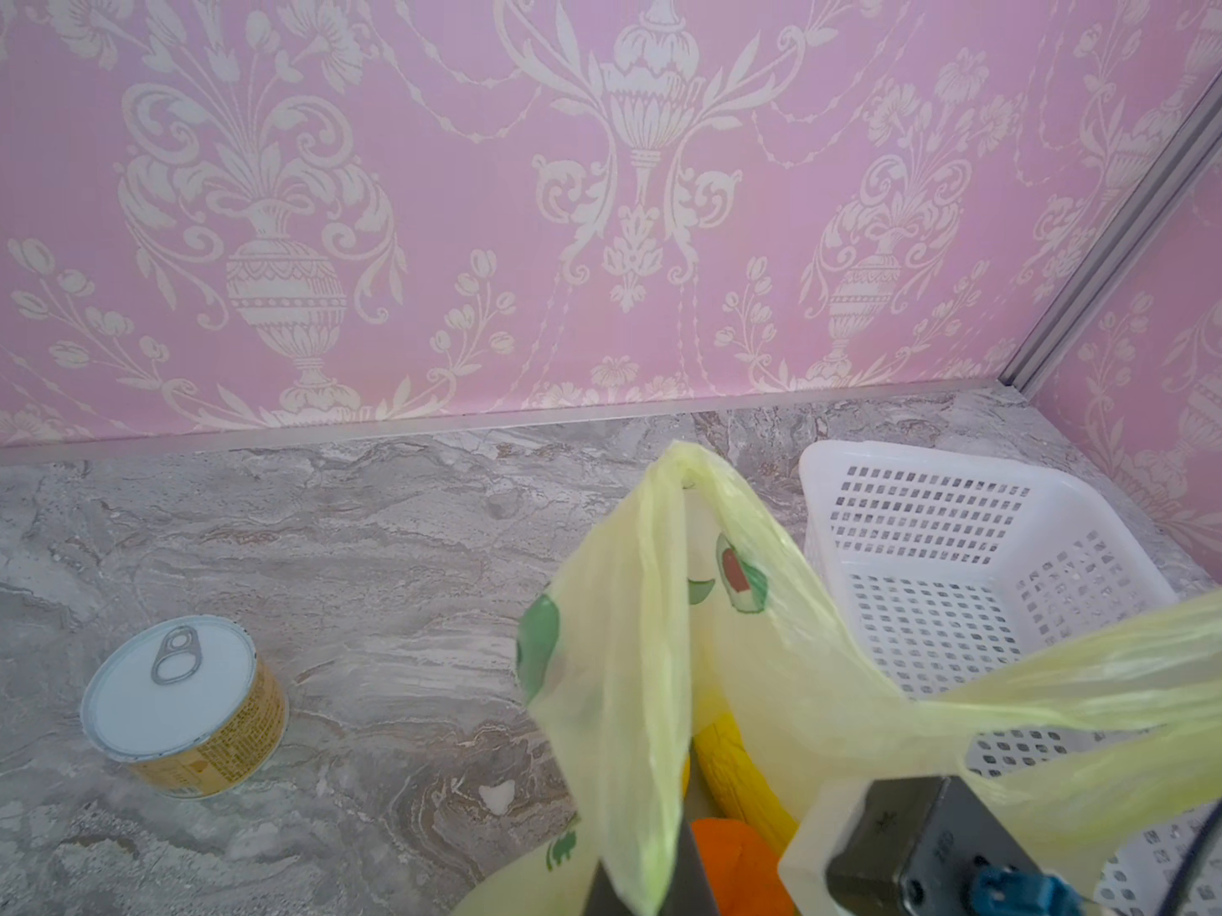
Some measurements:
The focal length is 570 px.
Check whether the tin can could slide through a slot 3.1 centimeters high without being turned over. No.
